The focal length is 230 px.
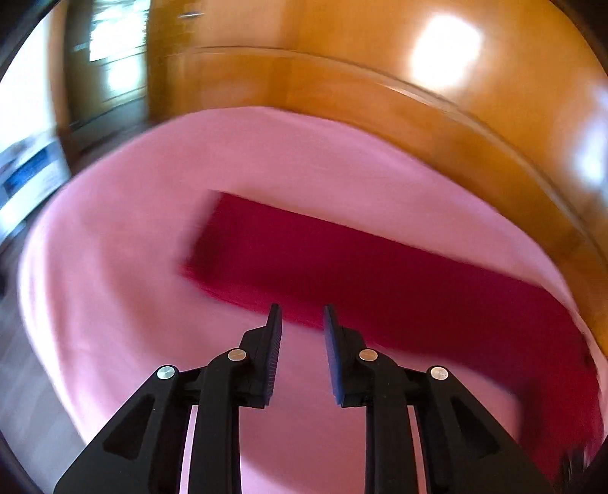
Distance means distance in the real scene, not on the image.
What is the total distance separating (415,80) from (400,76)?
3.0cm

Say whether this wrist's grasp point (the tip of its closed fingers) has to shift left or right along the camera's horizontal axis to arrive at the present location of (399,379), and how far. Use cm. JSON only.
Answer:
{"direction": "right", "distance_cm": 3.2}

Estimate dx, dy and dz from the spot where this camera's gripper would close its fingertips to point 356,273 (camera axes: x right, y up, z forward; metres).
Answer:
(0.042, 0.019, 0.058)

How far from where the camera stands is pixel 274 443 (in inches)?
4.00

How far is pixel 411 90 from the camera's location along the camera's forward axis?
0.313m

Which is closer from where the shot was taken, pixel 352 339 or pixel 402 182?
pixel 352 339

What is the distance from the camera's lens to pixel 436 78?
0.892 ft

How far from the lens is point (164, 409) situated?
0.157 feet

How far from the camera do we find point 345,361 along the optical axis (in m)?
0.079

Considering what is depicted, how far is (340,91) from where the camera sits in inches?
15.21

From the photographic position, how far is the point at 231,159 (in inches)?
10.12

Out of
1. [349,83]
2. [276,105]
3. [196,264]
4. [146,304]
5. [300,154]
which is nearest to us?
[146,304]

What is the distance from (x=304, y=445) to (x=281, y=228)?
0.551 ft

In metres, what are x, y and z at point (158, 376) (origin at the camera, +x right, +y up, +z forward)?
(-0.051, -0.043, 0.061)

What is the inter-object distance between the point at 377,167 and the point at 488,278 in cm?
21.0

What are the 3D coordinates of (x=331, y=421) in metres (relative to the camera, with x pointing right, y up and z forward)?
(0.016, -0.104, 0.117)

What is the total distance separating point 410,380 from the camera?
0.229ft

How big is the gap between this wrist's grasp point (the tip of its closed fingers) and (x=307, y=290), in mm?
41

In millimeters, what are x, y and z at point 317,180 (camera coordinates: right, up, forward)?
(14, 83, 258)

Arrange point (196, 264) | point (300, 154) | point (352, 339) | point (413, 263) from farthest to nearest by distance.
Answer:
point (300, 154) > point (413, 263) > point (196, 264) > point (352, 339)

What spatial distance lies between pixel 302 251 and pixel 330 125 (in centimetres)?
30.0

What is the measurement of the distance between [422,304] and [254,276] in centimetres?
14.2

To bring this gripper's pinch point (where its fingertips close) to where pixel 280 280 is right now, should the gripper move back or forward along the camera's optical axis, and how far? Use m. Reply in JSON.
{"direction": "forward", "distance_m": 0.041}

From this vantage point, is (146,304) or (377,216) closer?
(146,304)

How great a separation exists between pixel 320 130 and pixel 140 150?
0.281 metres

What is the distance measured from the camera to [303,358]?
141mm

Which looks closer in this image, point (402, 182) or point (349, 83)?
point (402, 182)
